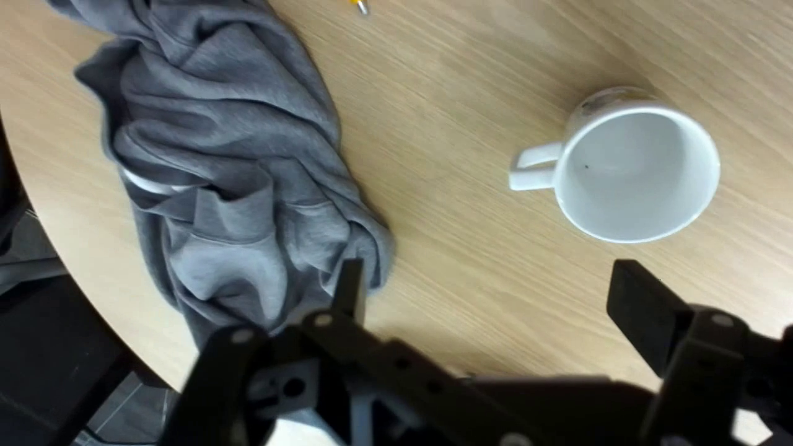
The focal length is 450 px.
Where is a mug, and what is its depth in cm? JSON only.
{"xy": [632, 175], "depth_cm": 37.8}
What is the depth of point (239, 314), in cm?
53.7
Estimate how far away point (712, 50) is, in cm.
32.2
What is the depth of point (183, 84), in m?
0.36
